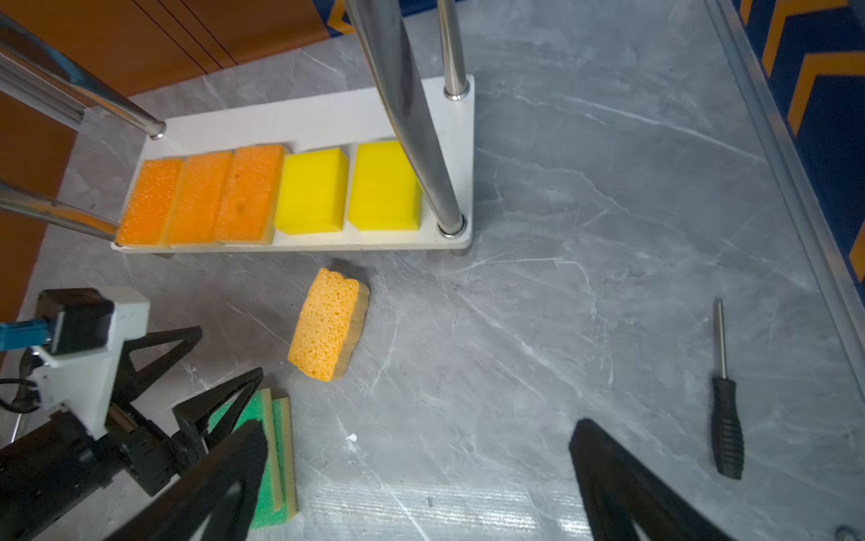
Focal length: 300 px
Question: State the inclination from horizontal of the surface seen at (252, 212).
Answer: approximately 1°

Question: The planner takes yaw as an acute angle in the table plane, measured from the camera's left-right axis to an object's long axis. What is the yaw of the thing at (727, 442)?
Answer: approximately 82°

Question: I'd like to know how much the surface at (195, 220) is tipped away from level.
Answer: approximately 1°

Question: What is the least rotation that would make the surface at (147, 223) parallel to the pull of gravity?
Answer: approximately 87°

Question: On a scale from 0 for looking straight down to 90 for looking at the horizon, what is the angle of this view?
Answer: approximately 19°

